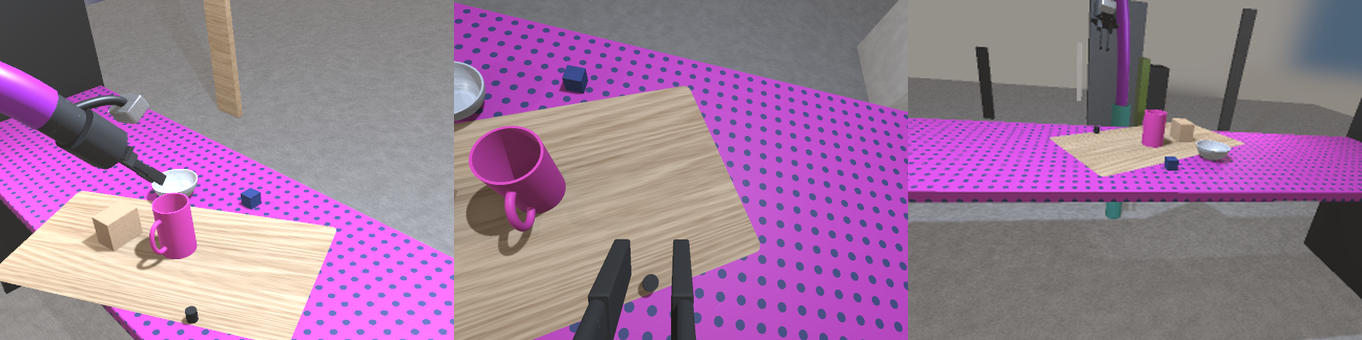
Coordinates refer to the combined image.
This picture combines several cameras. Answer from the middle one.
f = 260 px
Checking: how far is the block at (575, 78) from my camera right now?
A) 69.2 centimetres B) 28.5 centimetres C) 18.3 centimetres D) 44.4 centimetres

D) 44.4 centimetres

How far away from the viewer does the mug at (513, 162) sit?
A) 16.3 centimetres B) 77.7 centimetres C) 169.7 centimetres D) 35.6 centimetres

D) 35.6 centimetres

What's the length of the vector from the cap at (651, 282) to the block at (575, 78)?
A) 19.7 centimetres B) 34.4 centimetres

B) 34.4 centimetres

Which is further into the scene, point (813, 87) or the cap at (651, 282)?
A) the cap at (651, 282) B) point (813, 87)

B) point (813, 87)

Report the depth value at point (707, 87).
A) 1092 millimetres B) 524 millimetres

B) 524 millimetres

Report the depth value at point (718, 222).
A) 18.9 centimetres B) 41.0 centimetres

B) 41.0 centimetres

